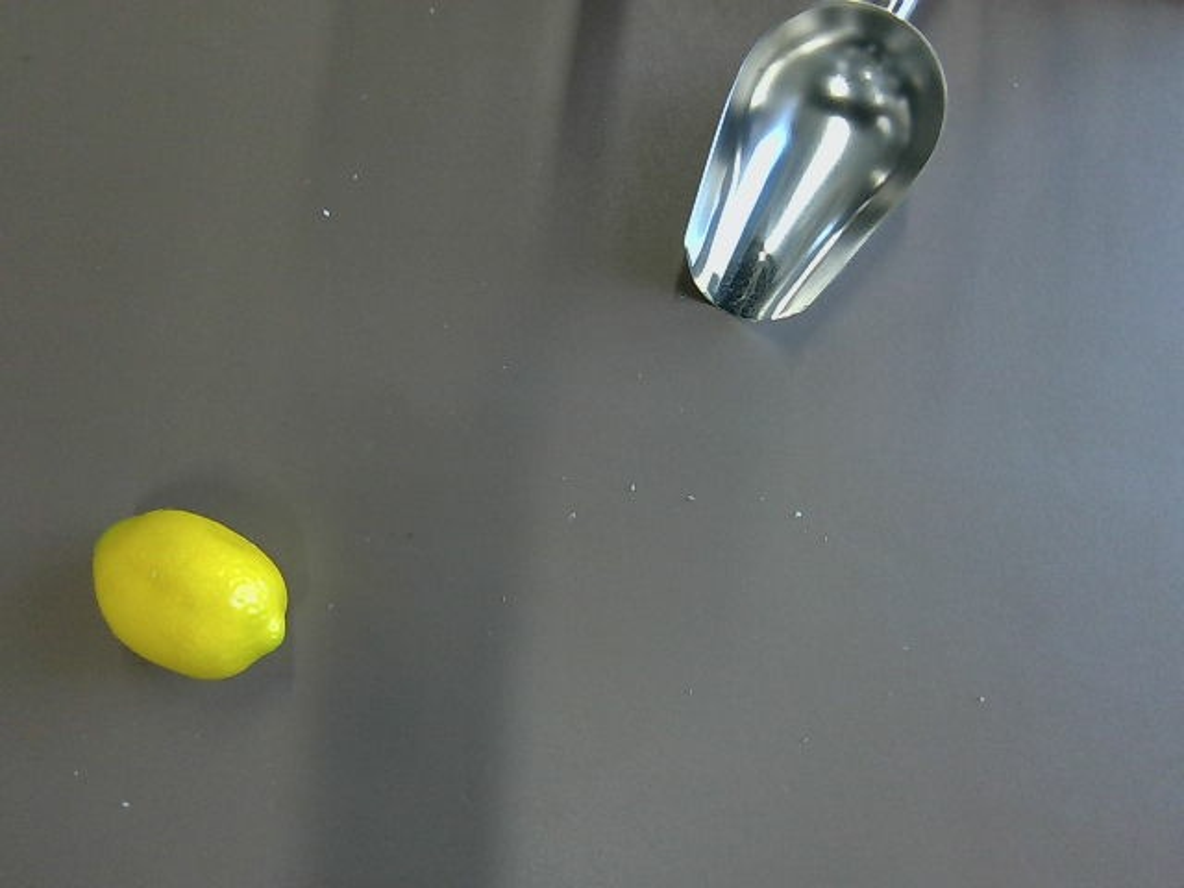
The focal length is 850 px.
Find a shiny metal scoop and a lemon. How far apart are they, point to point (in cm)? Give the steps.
Shiny metal scoop: at (827, 130), depth ≈ 39.4 cm
Lemon: at (187, 591), depth ≈ 35.3 cm
Offset in the image plane ≈ 34.4 cm
Depth offset = 39.4 - 35.3 = 4.1 cm
Distance = sqrt(offset in the image plane^2 + depth offset^2) = sqrt(34.4^2 + 4.1^2) = 34.6 cm
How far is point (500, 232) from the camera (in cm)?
41.6
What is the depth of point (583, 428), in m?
0.408
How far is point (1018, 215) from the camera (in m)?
0.410
